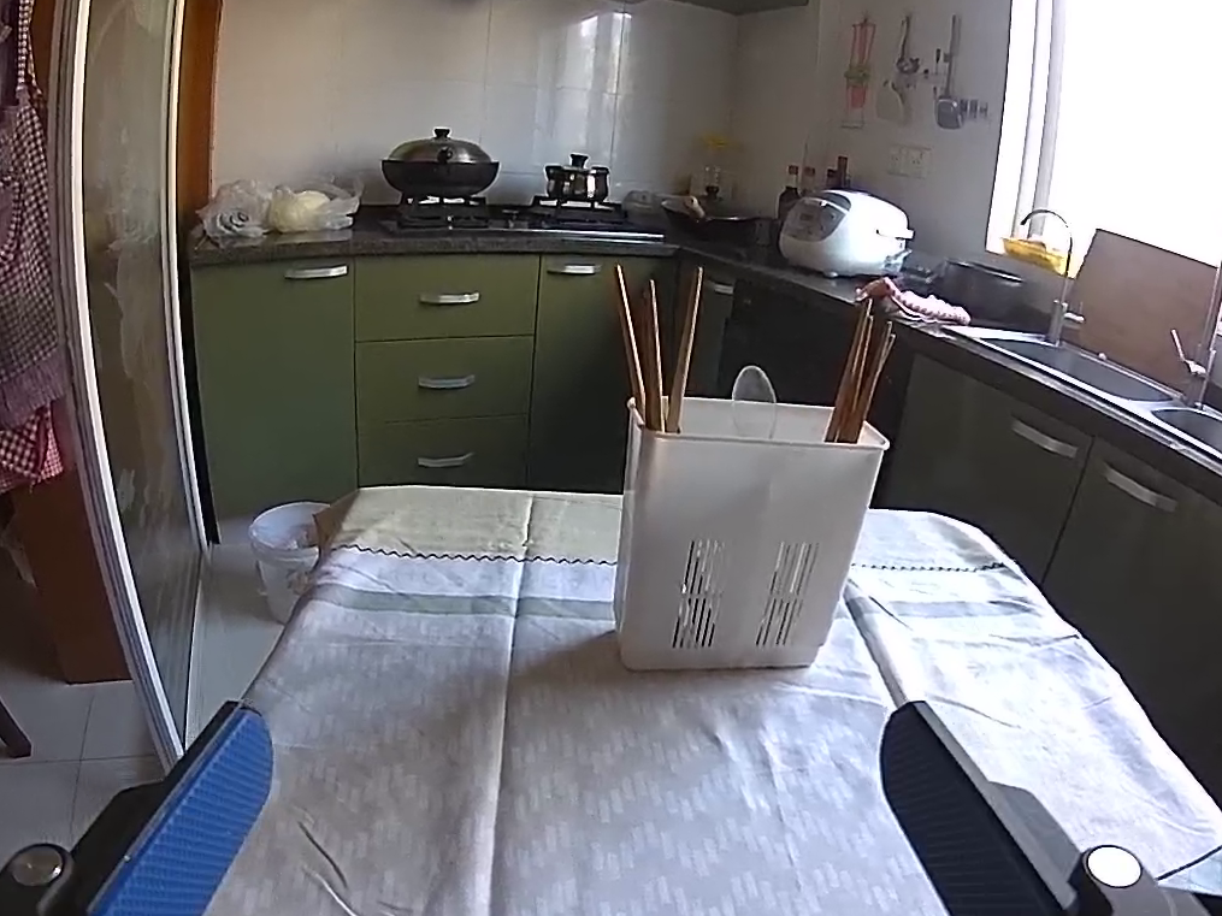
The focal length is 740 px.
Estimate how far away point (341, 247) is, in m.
1.602
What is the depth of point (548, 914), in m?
0.287
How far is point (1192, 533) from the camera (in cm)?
72.2
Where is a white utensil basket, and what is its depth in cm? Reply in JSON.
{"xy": [737, 529], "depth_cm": 39.9}
